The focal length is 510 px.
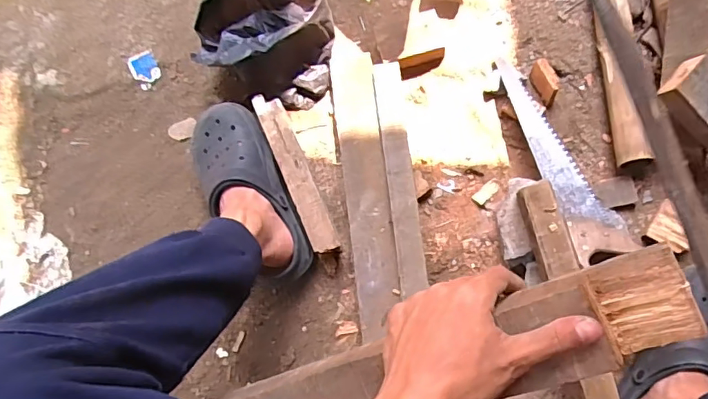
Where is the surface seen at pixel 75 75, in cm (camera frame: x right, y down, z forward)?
(-43.8, -19.5, 86.4)

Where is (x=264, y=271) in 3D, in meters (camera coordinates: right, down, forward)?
(-0.116, 0.096, 0.683)

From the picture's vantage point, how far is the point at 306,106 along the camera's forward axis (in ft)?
2.67

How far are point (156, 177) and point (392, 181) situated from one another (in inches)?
14.85

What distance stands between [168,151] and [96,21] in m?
0.25

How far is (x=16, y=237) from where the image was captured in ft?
2.71

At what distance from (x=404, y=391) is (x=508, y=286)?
0.11 metres

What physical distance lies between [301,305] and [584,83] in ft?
1.76

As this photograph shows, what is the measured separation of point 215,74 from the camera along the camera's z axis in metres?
0.83

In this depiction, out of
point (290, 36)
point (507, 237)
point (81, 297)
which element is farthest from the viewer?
point (290, 36)

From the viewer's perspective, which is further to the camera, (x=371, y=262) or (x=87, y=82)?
(x=87, y=82)

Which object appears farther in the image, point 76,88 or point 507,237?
point 76,88

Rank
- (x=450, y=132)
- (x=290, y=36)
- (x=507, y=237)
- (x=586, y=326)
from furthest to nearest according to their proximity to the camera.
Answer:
(x=450, y=132) > (x=290, y=36) > (x=507, y=237) > (x=586, y=326)

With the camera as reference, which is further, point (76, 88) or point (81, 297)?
point (76, 88)

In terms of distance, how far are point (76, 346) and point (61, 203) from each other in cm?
59.3

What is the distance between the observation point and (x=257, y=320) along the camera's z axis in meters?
0.78

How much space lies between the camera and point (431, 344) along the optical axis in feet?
1.07

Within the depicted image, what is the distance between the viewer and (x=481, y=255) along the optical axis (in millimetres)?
724

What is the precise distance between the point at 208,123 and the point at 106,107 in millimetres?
219

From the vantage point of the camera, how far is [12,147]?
866 millimetres

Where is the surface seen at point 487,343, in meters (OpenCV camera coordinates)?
(0.086, 0.092, 0.318)

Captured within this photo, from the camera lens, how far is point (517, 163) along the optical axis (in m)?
0.75

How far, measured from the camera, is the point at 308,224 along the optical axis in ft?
2.34
